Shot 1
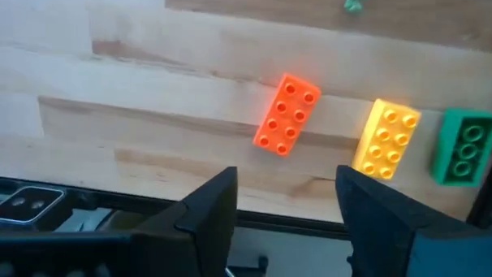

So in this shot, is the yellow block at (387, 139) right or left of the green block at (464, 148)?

left

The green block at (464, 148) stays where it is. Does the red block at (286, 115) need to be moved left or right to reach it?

right

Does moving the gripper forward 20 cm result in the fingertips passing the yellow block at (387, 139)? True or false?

True

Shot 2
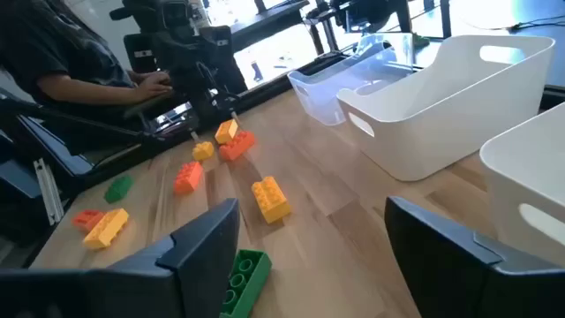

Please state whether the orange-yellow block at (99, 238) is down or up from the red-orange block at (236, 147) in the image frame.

down

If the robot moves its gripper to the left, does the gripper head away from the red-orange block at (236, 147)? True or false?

False

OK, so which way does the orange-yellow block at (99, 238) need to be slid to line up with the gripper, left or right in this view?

right

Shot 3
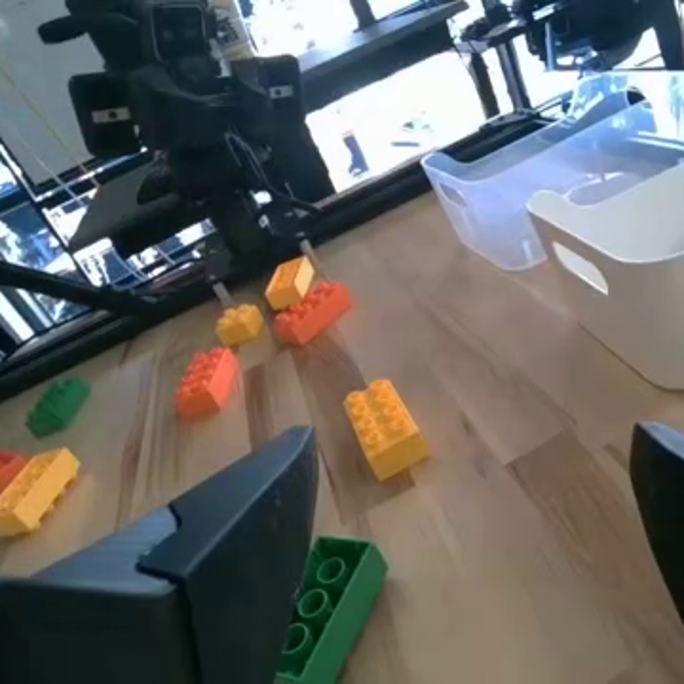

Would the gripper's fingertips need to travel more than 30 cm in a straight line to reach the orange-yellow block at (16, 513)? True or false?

True

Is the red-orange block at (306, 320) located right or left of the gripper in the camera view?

left

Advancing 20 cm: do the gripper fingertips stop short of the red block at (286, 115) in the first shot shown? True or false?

False

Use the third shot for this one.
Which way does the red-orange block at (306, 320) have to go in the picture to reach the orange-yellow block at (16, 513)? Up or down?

down

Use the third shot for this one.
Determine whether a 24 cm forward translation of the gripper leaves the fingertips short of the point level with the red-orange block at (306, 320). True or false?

True

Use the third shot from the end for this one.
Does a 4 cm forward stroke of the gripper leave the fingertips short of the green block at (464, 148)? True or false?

True

